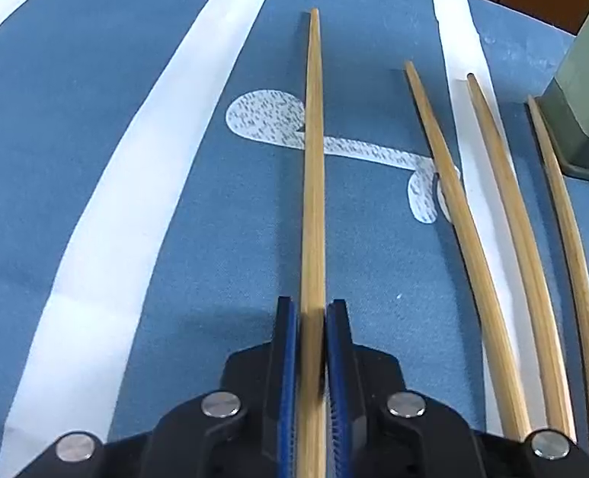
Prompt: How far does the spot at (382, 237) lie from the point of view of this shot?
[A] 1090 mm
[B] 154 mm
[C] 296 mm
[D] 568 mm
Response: [B] 154 mm

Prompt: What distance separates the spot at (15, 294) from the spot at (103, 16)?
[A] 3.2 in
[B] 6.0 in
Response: [B] 6.0 in

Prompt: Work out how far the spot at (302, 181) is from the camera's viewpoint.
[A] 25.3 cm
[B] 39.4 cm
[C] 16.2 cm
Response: [C] 16.2 cm

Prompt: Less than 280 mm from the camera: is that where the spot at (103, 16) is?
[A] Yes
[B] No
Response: [A] Yes

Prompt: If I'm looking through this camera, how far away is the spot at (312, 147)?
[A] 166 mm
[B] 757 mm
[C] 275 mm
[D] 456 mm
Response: [A] 166 mm

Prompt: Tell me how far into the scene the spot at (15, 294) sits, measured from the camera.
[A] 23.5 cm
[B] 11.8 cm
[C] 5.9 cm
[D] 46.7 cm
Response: [B] 11.8 cm

